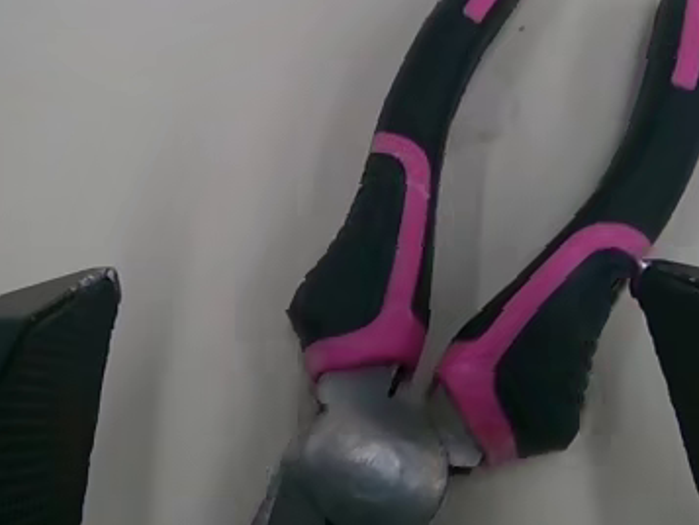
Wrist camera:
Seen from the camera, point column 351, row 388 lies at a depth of twelve centimetres.
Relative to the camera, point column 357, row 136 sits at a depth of sixteen centimetres.
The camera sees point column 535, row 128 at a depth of sixteen centimetres.
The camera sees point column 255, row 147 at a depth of sixteen centimetres.
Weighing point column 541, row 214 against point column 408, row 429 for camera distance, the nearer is point column 408, row 429.
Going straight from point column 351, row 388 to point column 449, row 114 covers five centimetres.
